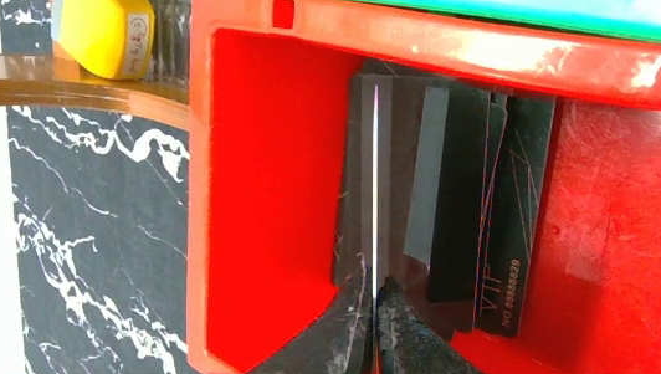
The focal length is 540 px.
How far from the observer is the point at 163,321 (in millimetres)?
341

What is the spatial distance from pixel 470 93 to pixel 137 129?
0.708 ft

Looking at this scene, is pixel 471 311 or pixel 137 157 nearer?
pixel 471 311

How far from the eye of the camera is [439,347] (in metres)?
0.09

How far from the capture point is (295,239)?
7.68 inches

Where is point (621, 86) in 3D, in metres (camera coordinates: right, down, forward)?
(0.048, -0.017, 0.085)

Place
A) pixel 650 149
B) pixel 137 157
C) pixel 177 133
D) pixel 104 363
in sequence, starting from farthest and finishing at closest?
1. pixel 104 363
2. pixel 137 157
3. pixel 177 133
4. pixel 650 149

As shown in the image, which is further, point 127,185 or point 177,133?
point 127,185

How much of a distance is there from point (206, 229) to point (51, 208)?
0.29m

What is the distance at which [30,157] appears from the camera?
1.358 ft

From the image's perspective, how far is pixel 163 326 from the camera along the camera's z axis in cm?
34.2

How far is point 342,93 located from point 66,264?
0.31 meters

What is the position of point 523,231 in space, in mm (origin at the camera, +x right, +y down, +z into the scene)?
(64, 15, 171)

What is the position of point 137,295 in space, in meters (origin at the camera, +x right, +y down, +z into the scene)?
(-0.124, 0.070, 0.355)

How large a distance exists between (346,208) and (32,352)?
0.41 m

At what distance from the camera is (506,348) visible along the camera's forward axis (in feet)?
0.61

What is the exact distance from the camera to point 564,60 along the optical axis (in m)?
0.09

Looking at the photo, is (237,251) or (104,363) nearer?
(237,251)

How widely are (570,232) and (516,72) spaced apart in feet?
0.30

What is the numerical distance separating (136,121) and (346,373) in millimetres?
271

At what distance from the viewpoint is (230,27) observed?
0.14m

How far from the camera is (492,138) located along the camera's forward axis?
16.7 centimetres

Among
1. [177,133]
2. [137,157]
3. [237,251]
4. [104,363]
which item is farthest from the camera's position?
[104,363]
